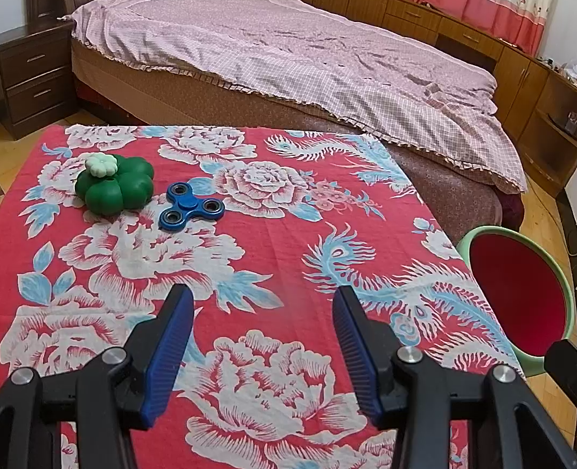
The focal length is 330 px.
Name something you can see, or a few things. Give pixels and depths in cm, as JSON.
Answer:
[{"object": "green toy", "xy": [115, 185], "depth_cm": 31.5}, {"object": "table", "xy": [271, 228], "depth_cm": 35.8}, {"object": "blue spinner", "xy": [190, 209], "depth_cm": 34.1}]

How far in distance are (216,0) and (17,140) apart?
4.560ft

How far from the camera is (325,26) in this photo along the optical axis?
1.60 metres

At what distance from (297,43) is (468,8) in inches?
92.74

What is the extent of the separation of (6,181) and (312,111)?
1260 mm

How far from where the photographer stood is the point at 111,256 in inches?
11.31

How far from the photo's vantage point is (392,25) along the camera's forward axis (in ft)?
8.16

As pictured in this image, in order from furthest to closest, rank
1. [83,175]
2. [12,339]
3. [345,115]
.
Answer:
[345,115], [83,175], [12,339]

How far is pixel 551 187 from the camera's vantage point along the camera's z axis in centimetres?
186.5

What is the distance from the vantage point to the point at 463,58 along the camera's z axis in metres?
2.34

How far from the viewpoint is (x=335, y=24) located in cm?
169.7

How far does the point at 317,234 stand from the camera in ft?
1.19

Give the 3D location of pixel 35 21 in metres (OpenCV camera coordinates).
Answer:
(-1.341, -1.111, 1.093)

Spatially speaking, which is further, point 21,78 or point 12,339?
point 21,78

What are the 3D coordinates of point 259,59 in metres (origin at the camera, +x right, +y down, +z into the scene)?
(-0.084, -0.547, 0.933)

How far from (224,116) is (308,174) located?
61.6 centimetres

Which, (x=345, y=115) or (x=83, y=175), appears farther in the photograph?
(x=345, y=115)

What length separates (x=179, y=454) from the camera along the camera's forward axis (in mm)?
186
